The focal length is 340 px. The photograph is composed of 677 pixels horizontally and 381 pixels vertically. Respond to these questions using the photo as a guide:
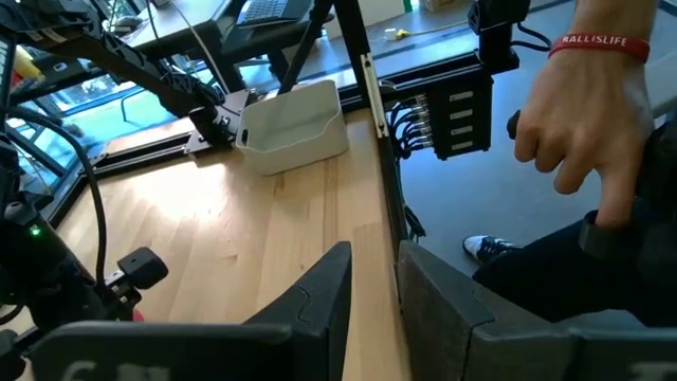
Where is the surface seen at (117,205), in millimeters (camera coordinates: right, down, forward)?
(-482, 26, 733)

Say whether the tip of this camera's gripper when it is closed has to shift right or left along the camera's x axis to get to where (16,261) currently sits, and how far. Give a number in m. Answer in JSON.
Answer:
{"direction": "left", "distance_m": 0.301}

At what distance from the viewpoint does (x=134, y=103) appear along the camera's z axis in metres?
3.444

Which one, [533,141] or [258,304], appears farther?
[258,304]

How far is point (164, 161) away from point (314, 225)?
0.474 meters

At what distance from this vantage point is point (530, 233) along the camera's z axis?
1.346 metres

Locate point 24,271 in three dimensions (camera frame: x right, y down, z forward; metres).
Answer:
(-0.289, 0.071, 0.309)

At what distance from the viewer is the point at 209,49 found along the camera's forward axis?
1006 millimetres

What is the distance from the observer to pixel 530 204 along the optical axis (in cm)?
143.4

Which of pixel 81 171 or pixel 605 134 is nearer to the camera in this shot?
pixel 605 134

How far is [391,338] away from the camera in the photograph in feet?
1.273

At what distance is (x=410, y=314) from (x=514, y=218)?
1493 millimetres

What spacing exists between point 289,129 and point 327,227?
0.896 ft

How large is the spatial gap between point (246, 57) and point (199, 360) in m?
1.106

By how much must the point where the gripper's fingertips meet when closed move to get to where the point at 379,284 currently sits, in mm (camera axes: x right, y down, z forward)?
(38, 96, 326)

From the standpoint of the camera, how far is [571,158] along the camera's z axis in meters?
0.283

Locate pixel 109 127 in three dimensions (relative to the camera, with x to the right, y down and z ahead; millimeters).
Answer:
(-2191, -626, 3201)

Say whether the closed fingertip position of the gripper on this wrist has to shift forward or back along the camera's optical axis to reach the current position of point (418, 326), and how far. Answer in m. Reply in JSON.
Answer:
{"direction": "back", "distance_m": 0.025}

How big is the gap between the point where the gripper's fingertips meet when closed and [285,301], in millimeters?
48

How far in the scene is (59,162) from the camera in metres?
2.993

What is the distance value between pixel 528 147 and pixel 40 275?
46.5cm

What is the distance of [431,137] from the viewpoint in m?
0.753

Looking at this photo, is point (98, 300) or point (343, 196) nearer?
point (98, 300)

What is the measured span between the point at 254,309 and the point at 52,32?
41.6 centimetres

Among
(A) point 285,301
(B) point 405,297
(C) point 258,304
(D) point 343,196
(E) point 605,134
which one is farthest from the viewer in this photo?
(D) point 343,196

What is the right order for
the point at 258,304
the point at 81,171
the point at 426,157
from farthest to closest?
the point at 426,157, the point at 81,171, the point at 258,304

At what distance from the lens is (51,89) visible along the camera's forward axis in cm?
189.5
